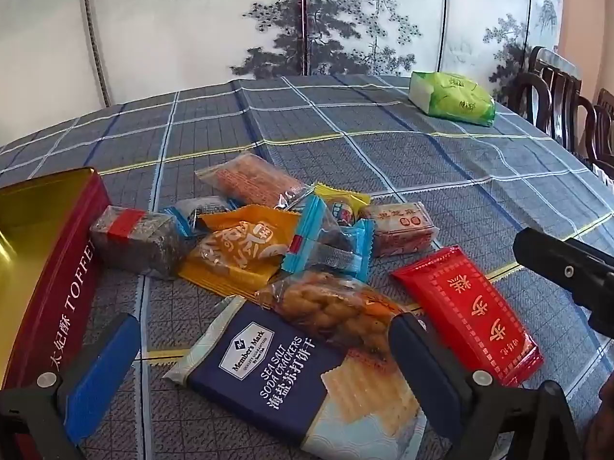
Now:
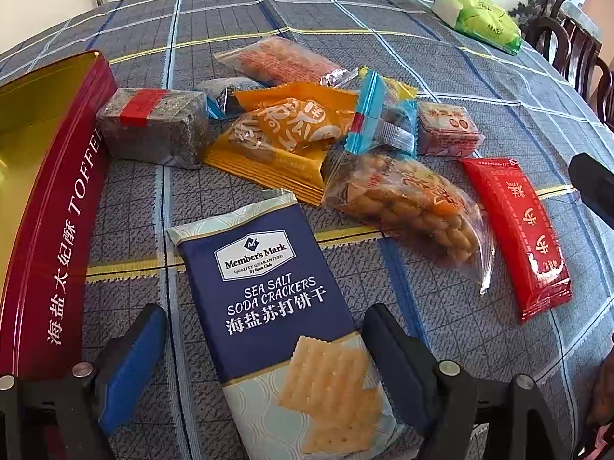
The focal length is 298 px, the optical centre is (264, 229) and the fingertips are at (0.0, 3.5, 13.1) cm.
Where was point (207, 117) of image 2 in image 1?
[178, 236]
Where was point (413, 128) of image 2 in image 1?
[358, 239]
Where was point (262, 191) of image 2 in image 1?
[222, 302]
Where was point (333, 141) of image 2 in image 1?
[281, 257]
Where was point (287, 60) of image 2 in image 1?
[254, 178]
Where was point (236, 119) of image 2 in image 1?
[203, 237]
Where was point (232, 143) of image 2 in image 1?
[197, 260]
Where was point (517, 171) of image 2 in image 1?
[464, 263]
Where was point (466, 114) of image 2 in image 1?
[421, 208]
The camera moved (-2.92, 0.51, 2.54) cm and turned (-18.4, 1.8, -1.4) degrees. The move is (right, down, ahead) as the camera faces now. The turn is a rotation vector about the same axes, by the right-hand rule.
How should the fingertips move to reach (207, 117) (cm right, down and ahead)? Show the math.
In image 1: (178, 236)
Lens distortion: small
Corrected for the turn = (178, 236) rotated by (18.4, -1.8, 1.4) degrees = (164, 135)
Disparity in x = 164 - 207 = -43 px
Pixels from centre = 164 - 264 = -100 px
Depth = (focal length * move right - pixels from centre * move ahead) / disparity = (298 * (-2.92) - (-100) * 2.54) / (-43) = (-870.16 - (-254)) / (-43) = -616.16 / (-43) = 14.3 cm
Right of the camera ~ -3.0 cm
Down from the camera ~ -5.7 cm
Offset = (right, down, depth) - fingertips = (-3.0, -5.7, 14.3) - (0.0, 3.5, 13.1) = (-3.0, -9.2, 1.2) cm
Between the fingers? no
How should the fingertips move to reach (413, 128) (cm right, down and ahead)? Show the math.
In image 1: (358, 239)
Lens distortion: too large to triangulate
Depth ~ 14.0 cm
Right of the camera ~ 8.1 cm
Down from the camera ~ -5.5 cm
Offset = (right, down, depth) - fingertips = (8.1, -5.5, 14.0) - (0.0, 3.5, 13.1) = (8.1, -9.0, 0.9) cm
Between the fingers? no
